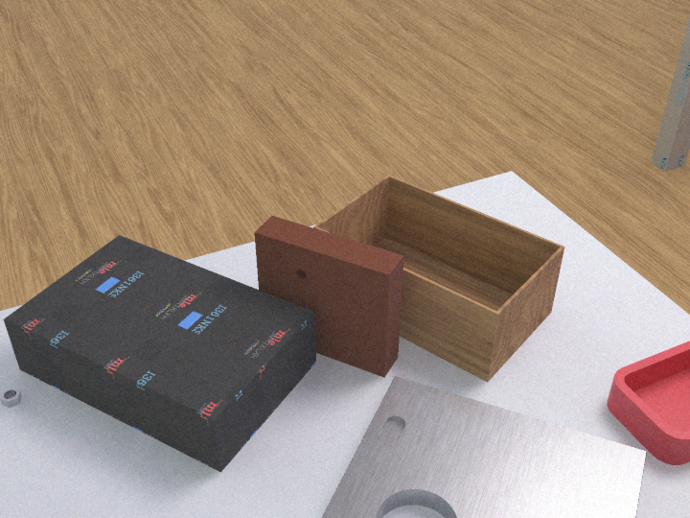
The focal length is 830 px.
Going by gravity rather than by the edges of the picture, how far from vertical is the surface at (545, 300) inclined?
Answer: 0 degrees
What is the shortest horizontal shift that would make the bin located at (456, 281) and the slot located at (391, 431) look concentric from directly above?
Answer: 0.162 metres
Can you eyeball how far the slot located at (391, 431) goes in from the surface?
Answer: 0.005 metres
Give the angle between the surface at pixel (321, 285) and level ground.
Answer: 90 degrees
